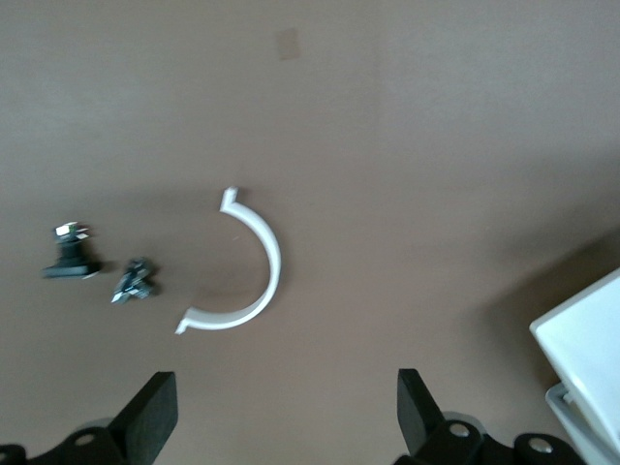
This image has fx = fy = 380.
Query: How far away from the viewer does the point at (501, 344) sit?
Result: The camera is separated from the point at (501, 344) by 519 millimeters.
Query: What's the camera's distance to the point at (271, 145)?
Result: Judging by eye, the point at (271, 145) is 431 millimeters from the camera.
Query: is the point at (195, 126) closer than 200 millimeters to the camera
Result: Nope
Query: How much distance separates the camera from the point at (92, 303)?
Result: The distance between the camera and the point at (92, 303) comes out to 485 millimeters.
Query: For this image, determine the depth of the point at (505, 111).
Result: The estimated depth of the point at (505, 111) from the camera is 425 millimeters.
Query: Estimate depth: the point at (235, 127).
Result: The point at (235, 127) lies at roughly 423 millimeters from the camera.
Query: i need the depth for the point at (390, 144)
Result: Looking through the camera, the point at (390, 144) is about 434 millimeters away.
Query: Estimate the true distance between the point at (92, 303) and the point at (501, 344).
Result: The 3D distance between the point at (92, 303) and the point at (501, 344) comes to 554 millimeters.
